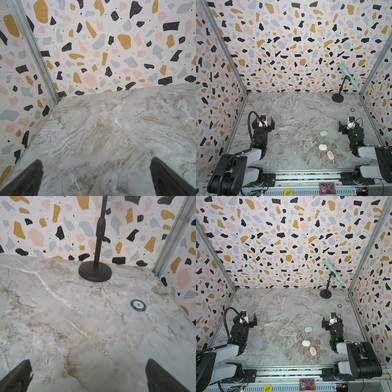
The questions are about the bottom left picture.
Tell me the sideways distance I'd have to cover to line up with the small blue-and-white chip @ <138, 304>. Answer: right 134 millimeters
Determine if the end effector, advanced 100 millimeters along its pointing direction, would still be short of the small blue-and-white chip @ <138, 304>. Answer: yes
